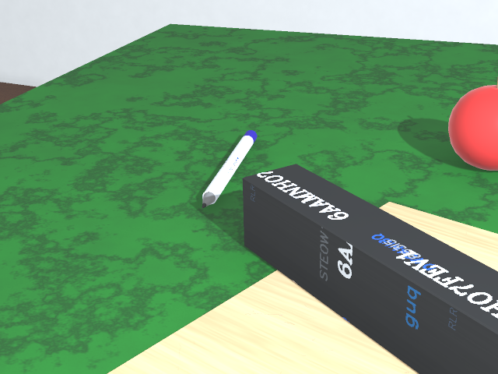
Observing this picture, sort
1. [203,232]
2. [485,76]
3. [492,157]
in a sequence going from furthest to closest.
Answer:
[485,76], [492,157], [203,232]

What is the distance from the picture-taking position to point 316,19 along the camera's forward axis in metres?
2.863

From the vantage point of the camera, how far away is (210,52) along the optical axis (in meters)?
0.979

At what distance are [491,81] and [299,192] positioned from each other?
445 mm

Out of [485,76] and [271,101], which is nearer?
[271,101]

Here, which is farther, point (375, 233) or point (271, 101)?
point (271, 101)

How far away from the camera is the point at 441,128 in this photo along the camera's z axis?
71.5cm

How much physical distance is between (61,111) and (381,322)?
18.35 inches

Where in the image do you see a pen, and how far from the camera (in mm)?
(228, 169), 612 mm

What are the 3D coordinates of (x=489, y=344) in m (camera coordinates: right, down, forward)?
(0.101, 0.066, 0.345)

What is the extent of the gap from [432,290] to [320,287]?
0.297 feet

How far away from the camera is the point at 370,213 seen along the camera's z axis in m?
0.447

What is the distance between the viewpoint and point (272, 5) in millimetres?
2916

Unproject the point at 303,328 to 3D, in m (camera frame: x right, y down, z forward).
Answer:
(0.028, 0.074, 0.430)

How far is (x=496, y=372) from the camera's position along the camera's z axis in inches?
13.56

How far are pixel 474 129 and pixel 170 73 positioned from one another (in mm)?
400

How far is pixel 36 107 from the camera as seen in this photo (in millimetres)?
792

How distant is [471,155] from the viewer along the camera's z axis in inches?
23.82
